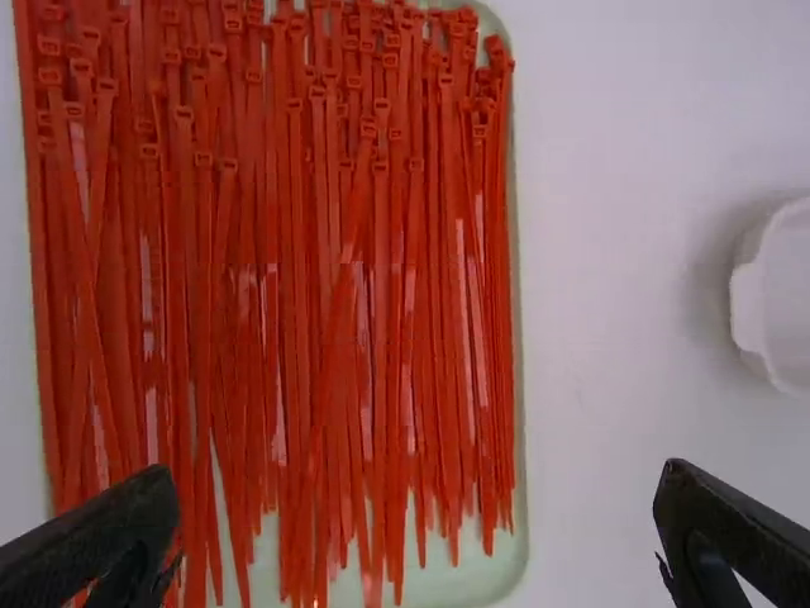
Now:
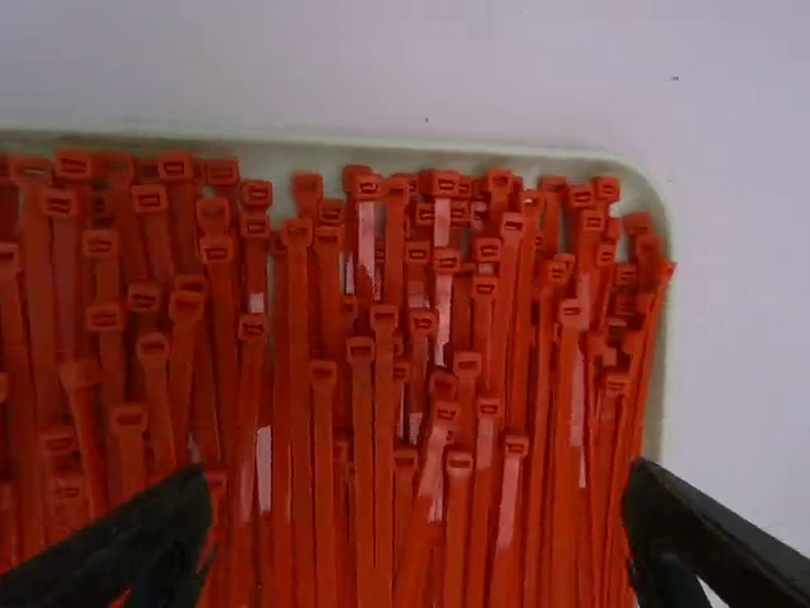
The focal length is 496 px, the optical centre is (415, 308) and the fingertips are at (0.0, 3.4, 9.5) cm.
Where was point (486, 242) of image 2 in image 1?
[391, 36]
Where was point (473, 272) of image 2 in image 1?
[385, 55]
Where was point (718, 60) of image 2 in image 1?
out of view
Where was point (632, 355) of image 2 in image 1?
[488, 113]
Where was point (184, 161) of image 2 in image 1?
out of view
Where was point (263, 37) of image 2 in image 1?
out of view
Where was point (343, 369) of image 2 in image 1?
[307, 104]
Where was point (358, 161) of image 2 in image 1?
out of view
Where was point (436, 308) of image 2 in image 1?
[362, 73]
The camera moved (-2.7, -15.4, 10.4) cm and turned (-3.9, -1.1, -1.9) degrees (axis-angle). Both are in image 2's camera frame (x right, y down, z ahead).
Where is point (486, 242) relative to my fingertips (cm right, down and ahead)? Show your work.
Match in image 1: (391, 36)
Lens distortion: small
With the camera's turn undone = (391, 36) rotated by (3.9, 1.1, 1.9) degrees = (410, -10)
Disparity in y = -10 − 242 = -252 px
Pixels from centre = -10 − 308 = -318 px
Depth = (focal length × move down − pixels from centre × move ahead) ÷ disparity = (496 × (-15.4) − (-318) × 10.4) ÷ (-252) = (-7638.4 − (-3307.2)) ÷ (-252) = -4331.2 ÷ (-252) = 17.2 cm
Right of the camera = (x − centre x) × depth ÷ focal length = (486 − 415) × 17.2 ÷ 496 = 2.5 cm
Down from the camera = (y − centre y) × depth ÷ focal length = (242 − 308) × 17.2 ÷ 496 = -2.3 cm
Offset = (right, down, depth) − fingertips = (2.5, -2.3, 17.2) − (0.0, 3.4, 9.5) = (2.5, -5.7, 7.7) cm
Is that point where the fingertips would close? no
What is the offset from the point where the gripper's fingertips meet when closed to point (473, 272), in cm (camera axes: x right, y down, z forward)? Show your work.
Match in image 1: (385, 55)
Lens distortion: small
With the camera's turn undone = (385, 55) rotated by (3.9, 1.1, 1.9) degrees = (403, 10)
Disparity in y = 10 − 272 = -262 px
Pixels from centre = 10 − 308 = -298 px
Depth = (focal length × move down − pixels from centre × move ahead) ÷ disparity = (496 × (-15.4) − (-298) × 10.4) ÷ (-262) = (-7638.4 − (-3099.2)) ÷ (-262) = -4539.2 ÷ (-262) = 17.3 cm
Right of the camera = (x − centre x) × depth ÷ focal length = (473 − 415) × 17.3 ÷ 496 = 2.0 cm
Down from the camera = (y − centre y) × depth ÷ focal length = (272 − 308) × 17.3 ÷ 496 = -1.3 cm
Offset = (right, down, depth) − fingertips = (2.0, -1.3, 17.3) − (0.0, 3.4, 9.5) = (2.0, -4.7, 7.8) cm
Is that point where the fingertips would close? no
